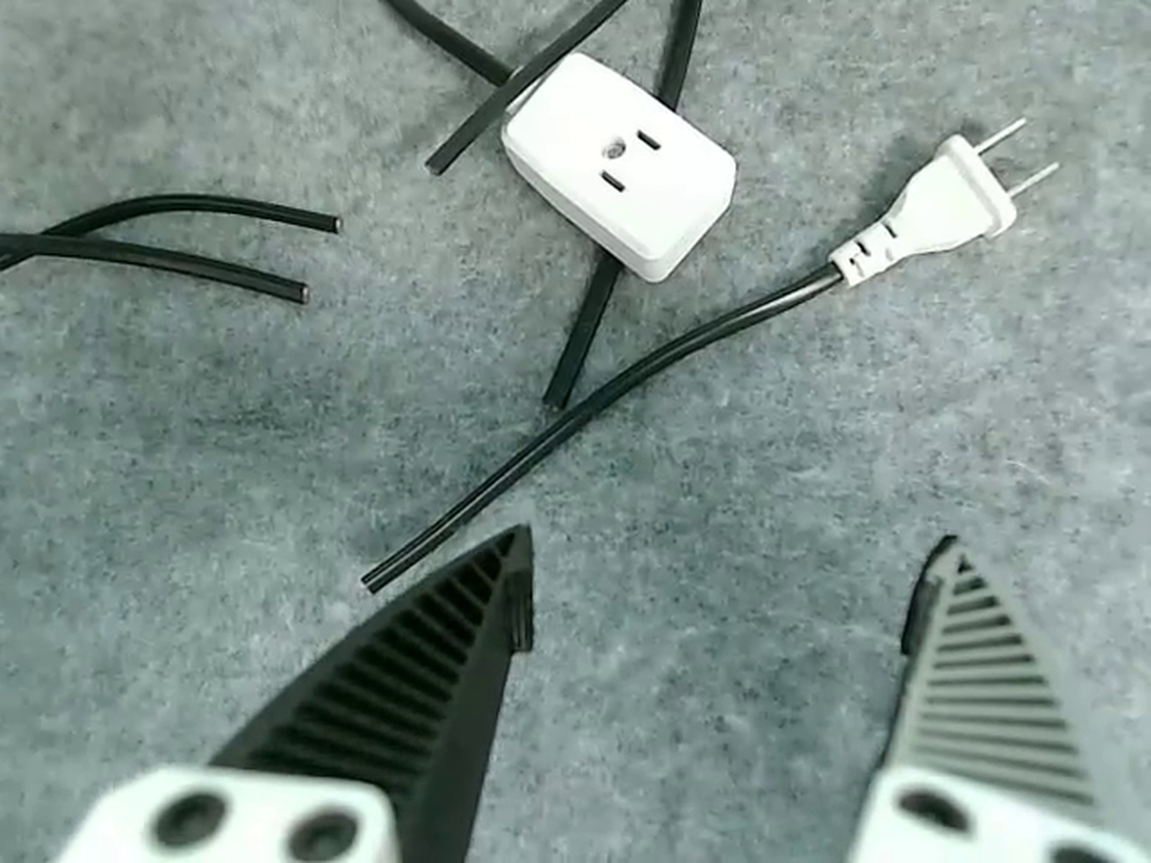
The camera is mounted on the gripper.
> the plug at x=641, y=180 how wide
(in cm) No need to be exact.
3cm.
